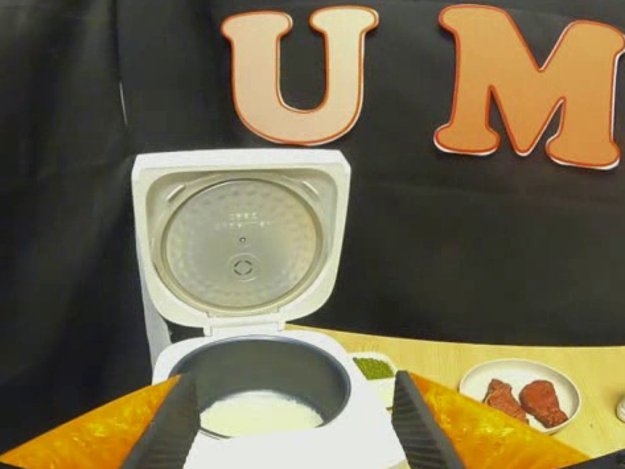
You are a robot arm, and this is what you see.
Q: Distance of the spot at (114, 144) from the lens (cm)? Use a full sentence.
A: The camera's distance to the spot at (114, 144) comes out to 89.6 cm.
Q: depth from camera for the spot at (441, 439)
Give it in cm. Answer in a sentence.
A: As far as I can tell, the spot at (441, 439) is 10.1 cm from the camera.
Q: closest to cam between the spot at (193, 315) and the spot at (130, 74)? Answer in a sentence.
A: For the spot at (193, 315) versus the spot at (130, 74), closer to the camera is the spot at (193, 315).
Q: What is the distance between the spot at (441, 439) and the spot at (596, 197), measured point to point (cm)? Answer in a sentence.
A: In the real scene, the spot at (441, 439) and the spot at (596, 197) are separated by 72.5 cm, point to point.
